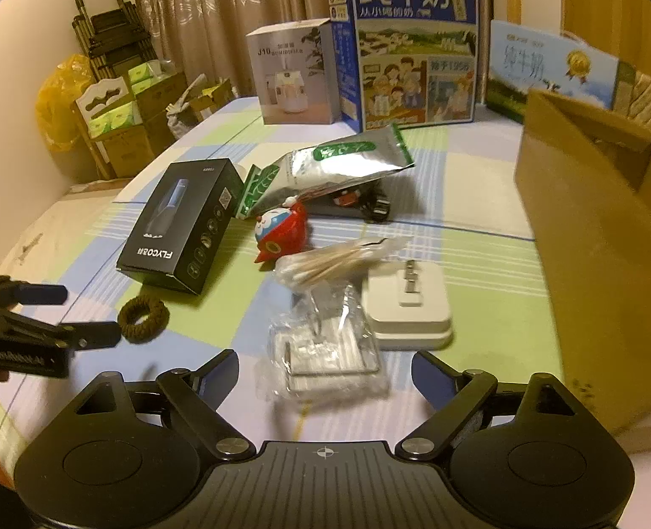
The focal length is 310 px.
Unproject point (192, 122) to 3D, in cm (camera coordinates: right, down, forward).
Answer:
(-51.3, -55.5, 106.4)

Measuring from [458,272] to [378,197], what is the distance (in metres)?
0.11

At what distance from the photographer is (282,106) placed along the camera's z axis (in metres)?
0.50

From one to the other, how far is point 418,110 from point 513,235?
0.904 feet

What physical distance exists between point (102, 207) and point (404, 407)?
1270mm

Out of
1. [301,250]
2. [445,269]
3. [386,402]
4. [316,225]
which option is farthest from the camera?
[316,225]

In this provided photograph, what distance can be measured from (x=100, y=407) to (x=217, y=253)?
24.6 centimetres

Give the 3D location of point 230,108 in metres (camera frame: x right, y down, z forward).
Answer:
(-0.220, -0.366, 0.657)

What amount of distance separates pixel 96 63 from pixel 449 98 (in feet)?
5.67

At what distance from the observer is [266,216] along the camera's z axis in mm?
264

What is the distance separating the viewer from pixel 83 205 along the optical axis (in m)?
1.06

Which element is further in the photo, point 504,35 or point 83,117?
point 83,117

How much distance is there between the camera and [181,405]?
0.228ft

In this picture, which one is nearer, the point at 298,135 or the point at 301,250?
the point at 301,250

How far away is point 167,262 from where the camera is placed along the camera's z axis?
0.765ft

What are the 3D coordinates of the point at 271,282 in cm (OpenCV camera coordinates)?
(-4.6, 1.5, 26.6)

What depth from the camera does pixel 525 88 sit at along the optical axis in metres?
0.43

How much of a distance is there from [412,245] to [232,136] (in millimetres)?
404

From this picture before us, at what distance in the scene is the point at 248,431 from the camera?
0.18m

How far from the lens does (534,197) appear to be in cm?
27.0

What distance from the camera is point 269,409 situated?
0.19 metres

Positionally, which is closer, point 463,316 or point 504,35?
point 463,316

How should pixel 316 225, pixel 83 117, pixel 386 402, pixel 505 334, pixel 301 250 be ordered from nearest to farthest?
pixel 386 402, pixel 505 334, pixel 301 250, pixel 316 225, pixel 83 117
